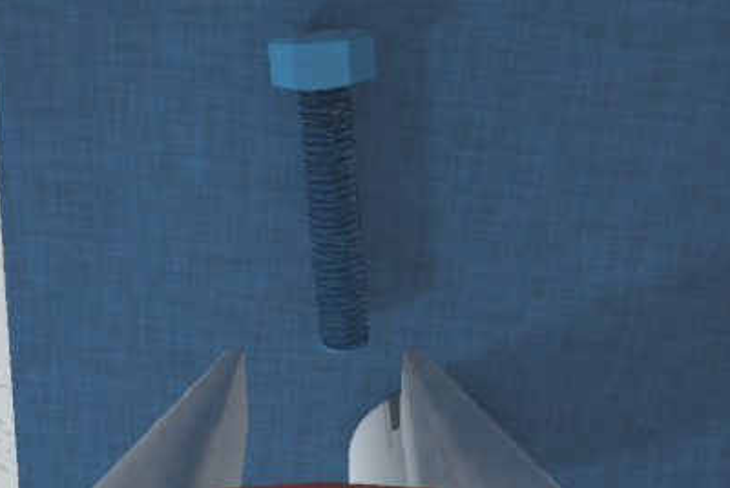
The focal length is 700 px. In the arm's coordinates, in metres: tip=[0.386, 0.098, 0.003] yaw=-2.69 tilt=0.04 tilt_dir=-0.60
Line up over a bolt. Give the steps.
Bolt: pixel (331, 170)
Spot straight below the gripper: (328, 214)
Offset right in the picture ~ 0.001 m
Offset up in the picture ~ 0.014 m
Picture right, in the arm's axes = (cos(yaw), sin(yaw)) = (cos(-2.69), sin(-2.69)) = (-0.900, -0.436)
Picture up, in the arm's axes = (-sin(yaw), cos(yaw)) = (0.436, -0.900)
Move = offset right * picture right + offset up * picture up = 0.001 * (-0.900, -0.436) + 0.014 * (0.436, -0.900) = (0.005, -0.013) m
Goal = tip + move = (0.386, 0.098) + (0.005, -0.013) = (0.391, 0.085) m
Length of the move = sqrt(0.005**2 + (-0.013)**2) = 0.014 m
Lined up before the move (within 0.02 m)? 0.014 < 0.02, so yes
